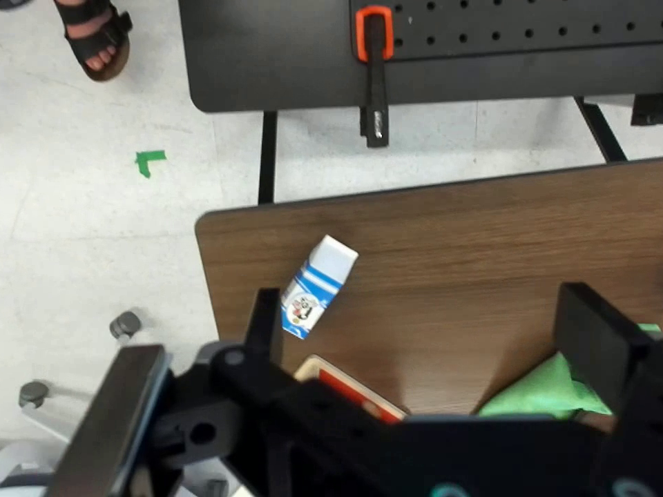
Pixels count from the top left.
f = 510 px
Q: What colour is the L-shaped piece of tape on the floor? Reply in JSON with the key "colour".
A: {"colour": "green"}
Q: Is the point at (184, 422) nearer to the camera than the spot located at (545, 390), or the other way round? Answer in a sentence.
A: Looking at the spot located at (545, 390) and the point at (184, 422), what sits nearer the lens is the point at (184, 422).
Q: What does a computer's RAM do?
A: RAM temporarily holds the data and programs that the computer is using so the processor can reach them quickly.
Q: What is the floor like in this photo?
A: The floor is a pale, off-white hard floor with faint seams.
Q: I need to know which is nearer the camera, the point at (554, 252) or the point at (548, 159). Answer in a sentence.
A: Of the point at (554, 252) and the point at (548, 159), the lower depth value goes to the point at (554, 252).
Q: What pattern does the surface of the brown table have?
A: It has a wood grain pattern with streaks running along it.
